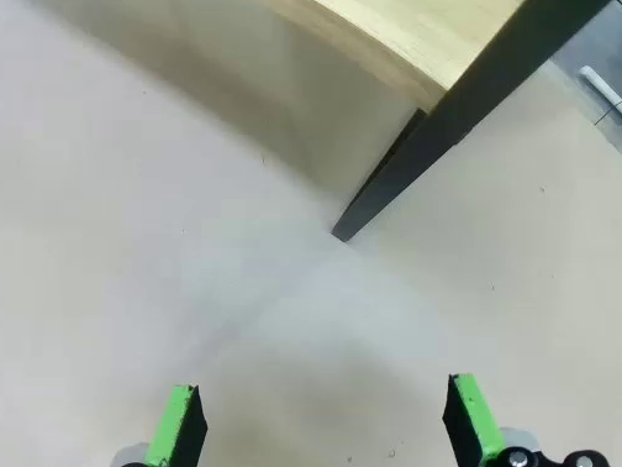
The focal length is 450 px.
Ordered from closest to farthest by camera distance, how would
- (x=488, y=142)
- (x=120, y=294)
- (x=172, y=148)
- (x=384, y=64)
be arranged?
(x=384, y=64), (x=120, y=294), (x=172, y=148), (x=488, y=142)

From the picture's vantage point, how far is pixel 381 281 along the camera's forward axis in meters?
0.263

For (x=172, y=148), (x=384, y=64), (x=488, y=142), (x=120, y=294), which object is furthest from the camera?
(x=488, y=142)

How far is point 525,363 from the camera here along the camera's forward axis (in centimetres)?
26.5

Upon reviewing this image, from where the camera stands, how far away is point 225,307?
24.7 centimetres

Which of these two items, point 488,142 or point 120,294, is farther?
point 488,142

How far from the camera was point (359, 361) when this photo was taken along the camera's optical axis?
251 mm

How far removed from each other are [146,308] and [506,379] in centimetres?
23.1

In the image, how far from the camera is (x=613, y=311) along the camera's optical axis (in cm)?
28.3

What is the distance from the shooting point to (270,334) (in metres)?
0.247

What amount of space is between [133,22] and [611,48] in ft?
4.774

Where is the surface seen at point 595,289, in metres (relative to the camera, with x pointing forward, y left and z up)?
(0.284, -0.214, -0.038)

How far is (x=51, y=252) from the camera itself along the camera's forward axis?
0.783 feet

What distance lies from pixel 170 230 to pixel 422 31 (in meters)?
0.187

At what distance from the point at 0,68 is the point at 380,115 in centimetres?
28.0

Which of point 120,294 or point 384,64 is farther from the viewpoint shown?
point 120,294

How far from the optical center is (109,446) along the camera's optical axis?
0.221 metres

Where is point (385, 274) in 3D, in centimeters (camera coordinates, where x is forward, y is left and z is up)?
(26.4, -4.5, -2.5)

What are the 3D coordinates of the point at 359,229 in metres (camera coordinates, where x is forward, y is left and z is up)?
(0.251, -0.028, 0.003)

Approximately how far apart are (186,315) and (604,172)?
33.2 cm

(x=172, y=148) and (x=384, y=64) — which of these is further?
(x=172, y=148)

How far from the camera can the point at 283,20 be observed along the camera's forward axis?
29.3 cm

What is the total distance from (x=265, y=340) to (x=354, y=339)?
0.052 meters
